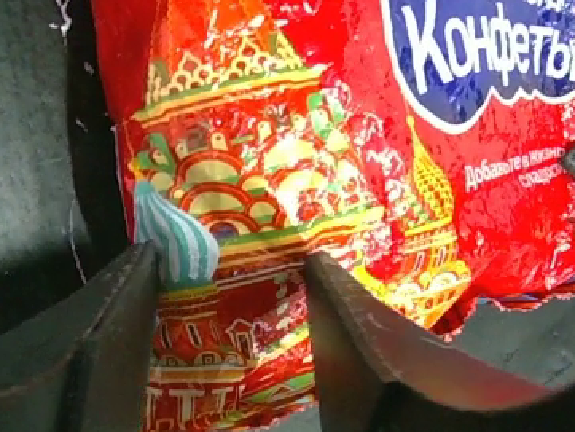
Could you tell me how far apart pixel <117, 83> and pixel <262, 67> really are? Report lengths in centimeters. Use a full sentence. The distance from pixel <117, 83> to pixel <262, 67> is 3.5 centimeters.
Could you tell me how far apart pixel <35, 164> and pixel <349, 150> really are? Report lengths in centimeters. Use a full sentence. The distance from pixel <35, 164> to pixel <349, 150> is 7.8 centimeters.
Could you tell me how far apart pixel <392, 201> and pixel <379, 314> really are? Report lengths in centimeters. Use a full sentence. The distance from pixel <392, 201> to pixel <379, 314> is 5.9 centimeters.
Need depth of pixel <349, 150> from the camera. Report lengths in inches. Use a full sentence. Pixel <349, 150> is at a depth of 5.9 inches.
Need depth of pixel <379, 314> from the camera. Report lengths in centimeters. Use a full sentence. From where the picture was taken, pixel <379, 314> is about 10.4 centimeters away.
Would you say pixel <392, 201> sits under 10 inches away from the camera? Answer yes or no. yes
